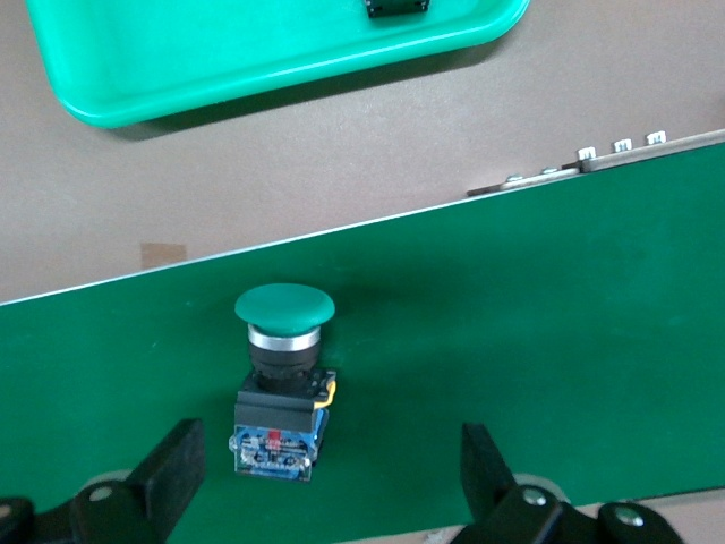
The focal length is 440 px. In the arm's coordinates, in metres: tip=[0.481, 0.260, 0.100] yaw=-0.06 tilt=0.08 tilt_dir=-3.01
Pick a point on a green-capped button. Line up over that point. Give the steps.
Green-capped button: pixel (282, 375)
Spot straight below the gripper: (347, 395)
Offset right in the picture ≈ -0.022 m
Offset up in the picture ≈ 0.020 m
Picture right, in the arm's axes = (cos(yaw), sin(yaw)) = (cos(-0.06), sin(-0.06)) = (0.998, -0.060)
Picture up, in the arm's axes = (-sin(yaw), cos(yaw)) = (0.060, 0.998)
Move = offset right × picture right + offset up × picture up = -0.022 × (0.998, -0.060) + 0.020 × (0.060, 0.998) = (-0.021, 0.021) m
Target = tip + move = (0.481, 0.260) + (-0.021, 0.021) = (0.460, 0.281) m
Distance to move = √((-0.021)² + 0.021²) = 0.030 m
Lined up before the move (within 0.02 m)? 0.030 ≥ 0.02, so no
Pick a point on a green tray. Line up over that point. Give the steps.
Green tray: pixel (227, 69)
Spot straight below the gripper: (347, 395)
Offset right in the picture ≈ -0.072 m
Offset up in the picture ≈ 0.164 m
Picture right, in the arm's axes = (cos(yaw), sin(yaw)) = (cos(-0.06), sin(-0.06)) = (0.998, -0.060)
Picture up, in the arm's axes = (-sin(yaw), cos(yaw)) = (0.060, 0.998)
Move = offset right × picture right + offset up × picture up = -0.072 × (0.998, -0.060) + 0.164 × (0.060, 0.998) = (-0.062, 0.168) m
Target = tip + move = (0.481, 0.260) + (-0.062, 0.168) = (0.419, 0.428) m
Distance to move = √((-0.062)² + 0.168²) = 0.179 m
Lined up before the move (within 0.02 m)? 0.179 ≥ 0.02, so no
